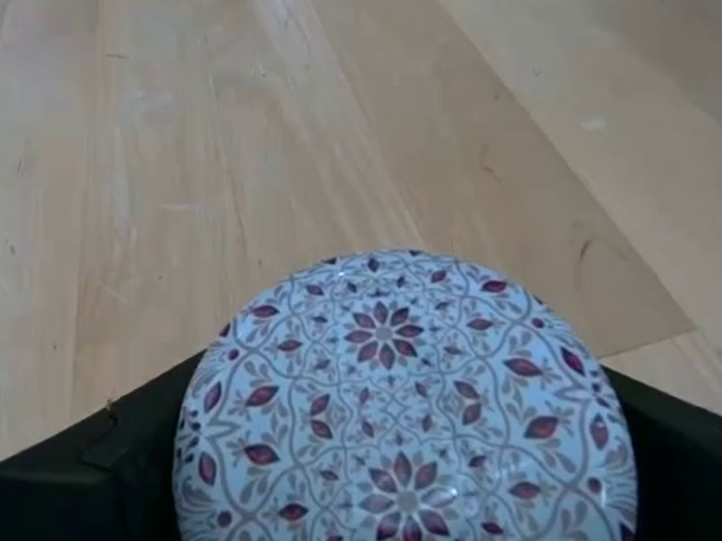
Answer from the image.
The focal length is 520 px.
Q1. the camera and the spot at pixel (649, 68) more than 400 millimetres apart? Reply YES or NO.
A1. NO

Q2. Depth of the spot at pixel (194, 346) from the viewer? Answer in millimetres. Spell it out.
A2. one hundred twenty-four millimetres

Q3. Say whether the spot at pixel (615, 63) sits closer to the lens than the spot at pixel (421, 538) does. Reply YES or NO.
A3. NO

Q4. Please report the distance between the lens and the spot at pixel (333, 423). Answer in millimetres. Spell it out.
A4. sixty-eight millimetres

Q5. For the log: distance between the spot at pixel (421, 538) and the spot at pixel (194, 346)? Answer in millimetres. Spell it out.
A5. eighty millimetres

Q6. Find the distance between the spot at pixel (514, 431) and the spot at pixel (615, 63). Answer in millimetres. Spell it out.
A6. one hundred fifty-seven millimetres

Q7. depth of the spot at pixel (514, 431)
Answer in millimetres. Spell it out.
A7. sixty-six millimetres

